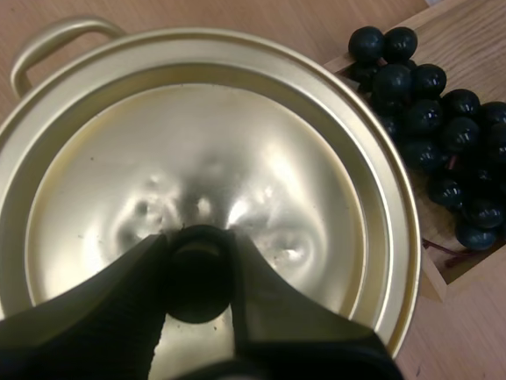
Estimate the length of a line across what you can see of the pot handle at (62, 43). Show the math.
Actual size ≈ 4.2 cm
Endpoints: (10, 76), (104, 19)
Size in pixels = √((104 - 10)² + (76 - 19)²) = 110 px
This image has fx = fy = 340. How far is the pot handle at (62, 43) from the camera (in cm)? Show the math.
Distance from the camera = focal length · actual size / size in pixels = 340 · 4.2 / 110 = 13.0 cm
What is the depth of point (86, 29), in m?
0.131
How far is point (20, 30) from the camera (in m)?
0.218
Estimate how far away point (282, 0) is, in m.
0.239
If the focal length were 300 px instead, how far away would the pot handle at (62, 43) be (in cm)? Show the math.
Distance from the camera = focal length · actual size / size in pixels = 300 · 4.2 / 110 = 11.5 cm
